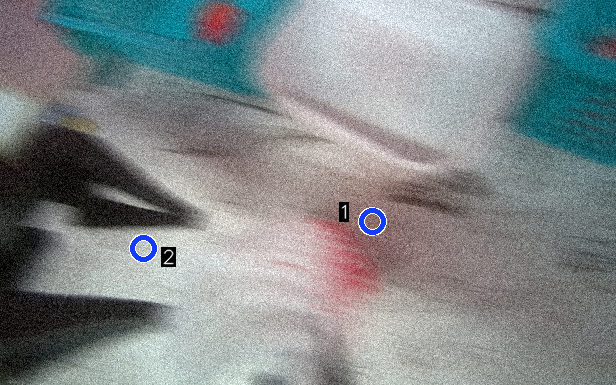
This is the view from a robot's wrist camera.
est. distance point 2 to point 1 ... 286 mm
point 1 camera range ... 224 mm
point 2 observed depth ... 279 mm
